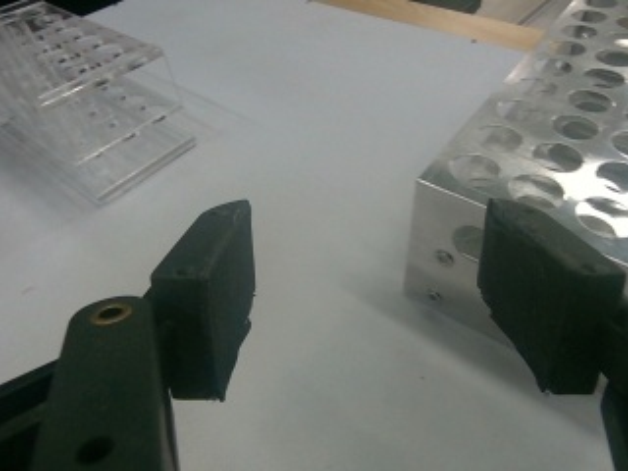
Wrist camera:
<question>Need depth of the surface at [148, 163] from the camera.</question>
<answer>About 293 millimeters</answer>
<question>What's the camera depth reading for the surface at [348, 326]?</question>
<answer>About 203 millimeters</answer>
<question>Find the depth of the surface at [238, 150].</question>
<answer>About 306 millimeters</answer>
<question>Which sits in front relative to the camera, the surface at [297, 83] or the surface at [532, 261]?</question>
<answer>The surface at [532, 261]</answer>
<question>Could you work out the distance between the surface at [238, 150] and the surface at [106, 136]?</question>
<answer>About 84 millimeters</answer>
